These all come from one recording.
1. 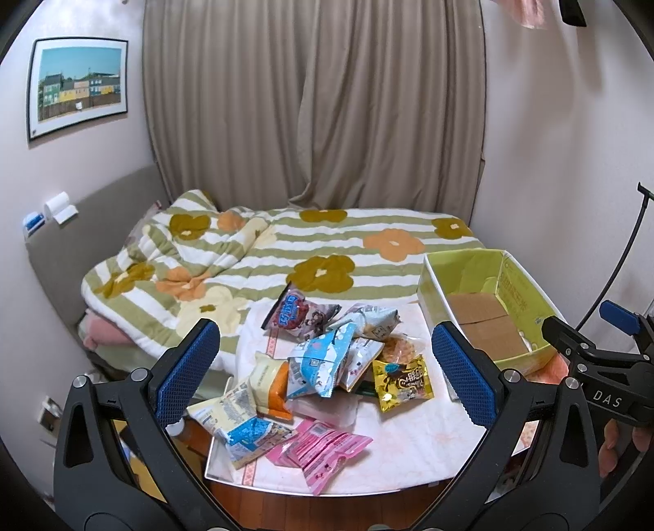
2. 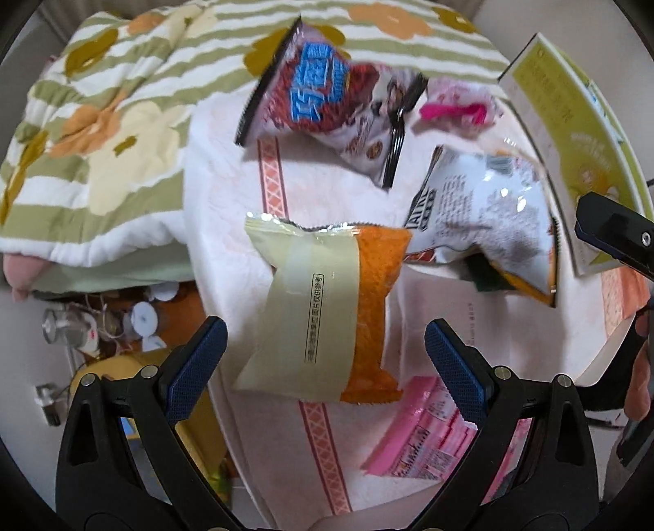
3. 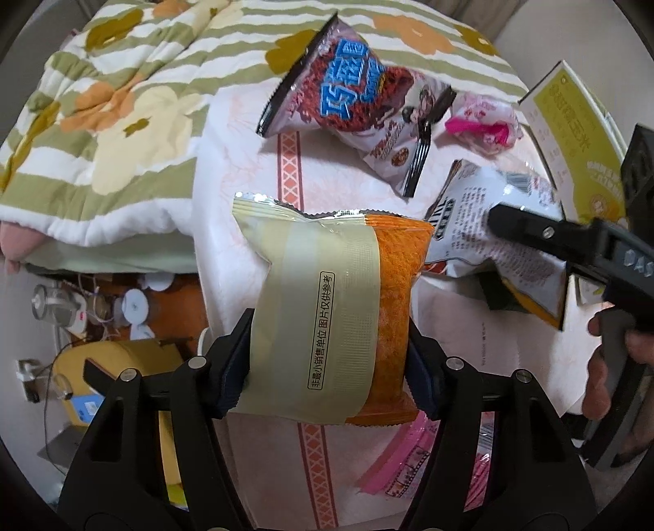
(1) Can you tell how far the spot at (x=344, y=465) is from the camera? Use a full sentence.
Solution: The spot at (x=344, y=465) appears at a camera distance of 13.1 cm.
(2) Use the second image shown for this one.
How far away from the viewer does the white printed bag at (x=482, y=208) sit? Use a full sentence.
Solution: Measured from the camera, the white printed bag at (x=482, y=208) is 12.8 cm away.
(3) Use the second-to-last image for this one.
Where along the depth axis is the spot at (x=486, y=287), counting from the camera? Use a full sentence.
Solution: Measured from the camera, the spot at (x=486, y=287) is 15.7 cm away.
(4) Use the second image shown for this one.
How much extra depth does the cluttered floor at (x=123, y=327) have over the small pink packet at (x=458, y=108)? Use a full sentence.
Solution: The difference in camera distance, the cluttered floor at (x=123, y=327) minus the small pink packet at (x=458, y=108), is 47.6 cm.
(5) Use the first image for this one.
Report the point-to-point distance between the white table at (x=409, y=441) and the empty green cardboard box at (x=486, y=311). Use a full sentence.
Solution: The distance of the white table at (x=409, y=441) from the empty green cardboard box at (x=486, y=311) is about 37.5 cm.
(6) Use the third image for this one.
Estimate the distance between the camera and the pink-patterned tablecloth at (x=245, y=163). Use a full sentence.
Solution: Seen from the camera, the pink-patterned tablecloth at (x=245, y=163) lies at a depth of 17.3 cm.
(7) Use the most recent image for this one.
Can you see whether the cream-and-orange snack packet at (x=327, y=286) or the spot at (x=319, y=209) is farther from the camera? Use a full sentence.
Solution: Of the cream-and-orange snack packet at (x=327, y=286) and the spot at (x=319, y=209), the more remote from the camera is the spot at (x=319, y=209).
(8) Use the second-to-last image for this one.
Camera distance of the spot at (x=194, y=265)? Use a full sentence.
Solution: Along the camera's viewing axis, the spot at (x=194, y=265) is 15.7 cm out.
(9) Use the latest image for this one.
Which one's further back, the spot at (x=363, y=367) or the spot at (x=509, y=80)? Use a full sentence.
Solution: Comparing the spot at (x=509, y=80) and the spot at (x=363, y=367), the more distant object is the spot at (x=509, y=80).
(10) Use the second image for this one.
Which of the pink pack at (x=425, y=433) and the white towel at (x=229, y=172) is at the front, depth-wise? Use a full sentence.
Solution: For the pink pack at (x=425, y=433) versus the white towel at (x=229, y=172), closer to the camera is the pink pack.
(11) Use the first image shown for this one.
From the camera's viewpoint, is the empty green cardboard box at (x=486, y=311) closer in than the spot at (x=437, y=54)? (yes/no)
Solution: Yes.
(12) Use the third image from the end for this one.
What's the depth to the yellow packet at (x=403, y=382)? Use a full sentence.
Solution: The distance between the lens and the yellow packet at (x=403, y=382) is 34.8 cm.
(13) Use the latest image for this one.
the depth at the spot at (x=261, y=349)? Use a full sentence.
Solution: The spot at (x=261, y=349) appears at a camera distance of 8.2 cm.
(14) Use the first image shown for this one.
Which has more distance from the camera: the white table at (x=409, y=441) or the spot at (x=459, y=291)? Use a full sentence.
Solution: Of the spot at (x=459, y=291) and the white table at (x=409, y=441), the more remote from the camera is the spot at (x=459, y=291).
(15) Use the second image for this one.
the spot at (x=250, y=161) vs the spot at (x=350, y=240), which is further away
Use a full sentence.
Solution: Between the spot at (x=250, y=161) and the spot at (x=350, y=240), the object deeper in the scene is the spot at (x=250, y=161).
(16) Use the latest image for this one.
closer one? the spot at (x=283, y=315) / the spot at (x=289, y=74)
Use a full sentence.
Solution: In the comparison between the spot at (x=283, y=315) and the spot at (x=289, y=74), the closer to the camera is the spot at (x=283, y=315).
